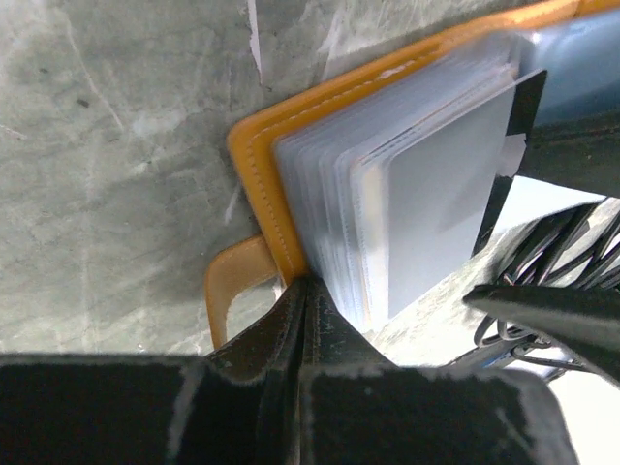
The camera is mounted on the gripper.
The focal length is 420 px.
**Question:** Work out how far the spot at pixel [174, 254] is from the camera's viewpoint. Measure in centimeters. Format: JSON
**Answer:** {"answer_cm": 11.6}

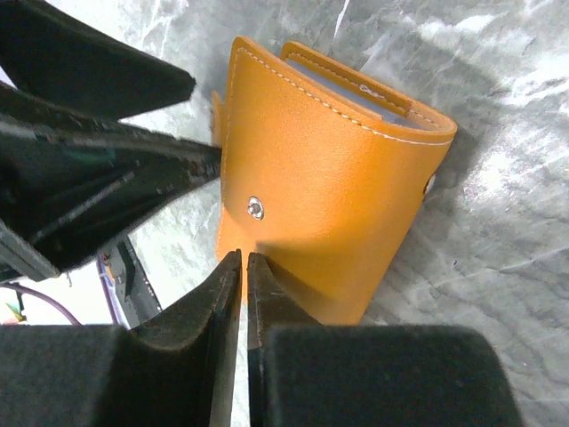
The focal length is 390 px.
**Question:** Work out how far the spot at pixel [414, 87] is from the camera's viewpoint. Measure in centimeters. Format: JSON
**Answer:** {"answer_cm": 11.2}

